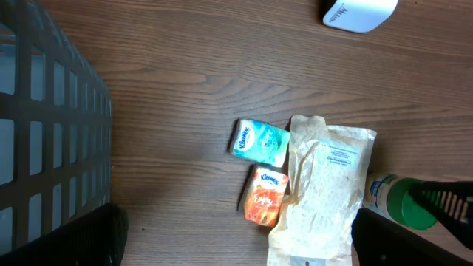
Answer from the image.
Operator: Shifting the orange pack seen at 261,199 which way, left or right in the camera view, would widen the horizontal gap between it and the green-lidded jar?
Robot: left
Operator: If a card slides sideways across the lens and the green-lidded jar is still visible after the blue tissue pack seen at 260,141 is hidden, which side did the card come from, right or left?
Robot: left
